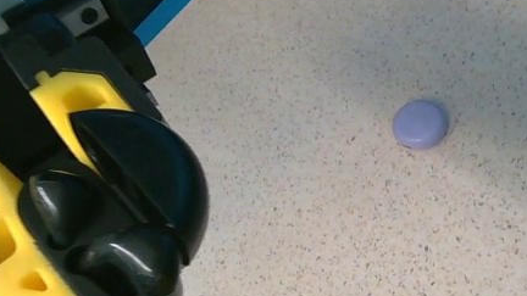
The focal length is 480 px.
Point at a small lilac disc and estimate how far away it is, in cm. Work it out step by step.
Pixel: (420, 126)
Edges: (393, 124), (448, 124)
Size in pixels = 448 − 393 = 55 px
Physical size ≈ 4.9 cm
Depth = focal length × physical size ÷ size in pixels = 480 × 4.9 ÷ 55 = 42.8 cm
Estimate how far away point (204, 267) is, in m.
0.48
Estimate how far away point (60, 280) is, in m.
0.12
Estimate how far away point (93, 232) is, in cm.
11.1
